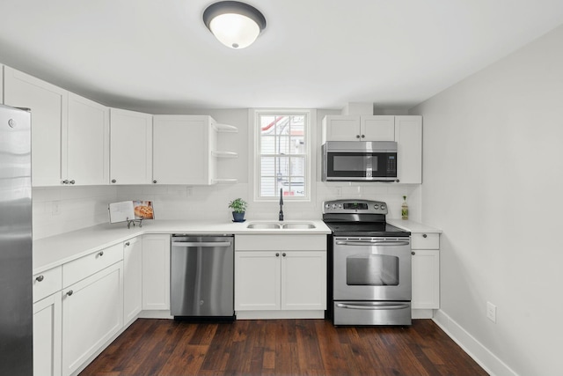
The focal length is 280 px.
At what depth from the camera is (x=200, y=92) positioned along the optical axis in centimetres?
277

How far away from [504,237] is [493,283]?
382mm

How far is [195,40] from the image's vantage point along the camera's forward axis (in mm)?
1754

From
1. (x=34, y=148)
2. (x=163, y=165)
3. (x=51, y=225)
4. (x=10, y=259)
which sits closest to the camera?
(x=10, y=259)

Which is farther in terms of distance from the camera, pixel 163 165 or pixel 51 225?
pixel 163 165

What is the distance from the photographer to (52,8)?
145 centimetres

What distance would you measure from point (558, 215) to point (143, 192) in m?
3.78

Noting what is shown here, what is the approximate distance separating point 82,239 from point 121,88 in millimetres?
1443

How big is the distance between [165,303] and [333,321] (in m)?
1.66

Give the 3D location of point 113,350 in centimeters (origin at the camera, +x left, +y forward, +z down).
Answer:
(139, 229, 135)

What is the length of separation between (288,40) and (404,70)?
107cm

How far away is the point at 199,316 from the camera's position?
8.95 feet

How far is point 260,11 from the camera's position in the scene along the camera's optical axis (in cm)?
146

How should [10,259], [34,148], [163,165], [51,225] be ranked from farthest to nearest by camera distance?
[163,165], [51,225], [34,148], [10,259]

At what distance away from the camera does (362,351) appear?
2287 mm

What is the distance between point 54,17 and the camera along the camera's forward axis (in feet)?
5.00

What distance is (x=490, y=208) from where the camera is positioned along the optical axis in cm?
210

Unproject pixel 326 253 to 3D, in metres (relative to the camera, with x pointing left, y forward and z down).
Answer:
(-0.46, 2.79, 0.66)

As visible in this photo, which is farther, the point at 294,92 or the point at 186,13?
the point at 294,92

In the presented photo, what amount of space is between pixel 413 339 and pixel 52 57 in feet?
12.1

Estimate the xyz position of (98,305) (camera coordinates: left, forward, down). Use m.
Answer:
(1.42, 2.13, 0.91)

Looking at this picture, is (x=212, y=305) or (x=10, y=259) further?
(x=212, y=305)

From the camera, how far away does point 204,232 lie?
2.72 meters
